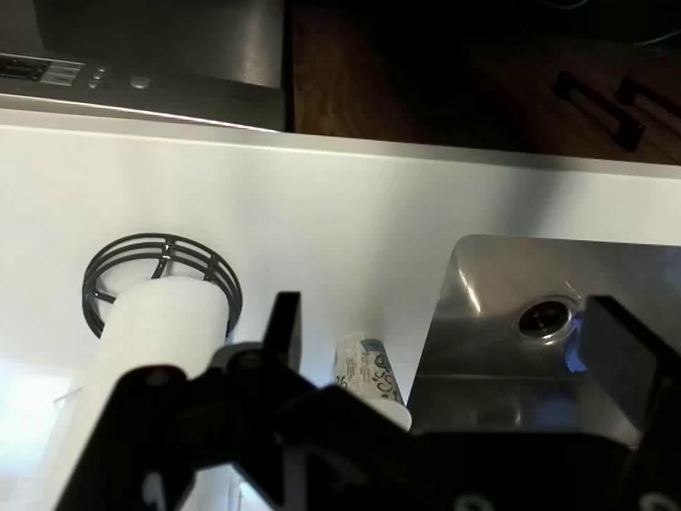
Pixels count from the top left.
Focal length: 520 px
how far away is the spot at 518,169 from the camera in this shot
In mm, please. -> 515
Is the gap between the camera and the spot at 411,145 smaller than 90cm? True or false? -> true
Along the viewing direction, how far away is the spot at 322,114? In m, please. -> 0.549
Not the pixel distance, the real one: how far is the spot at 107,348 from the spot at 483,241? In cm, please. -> 39.3
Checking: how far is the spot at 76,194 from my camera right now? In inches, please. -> 19.4
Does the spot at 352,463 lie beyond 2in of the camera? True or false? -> true
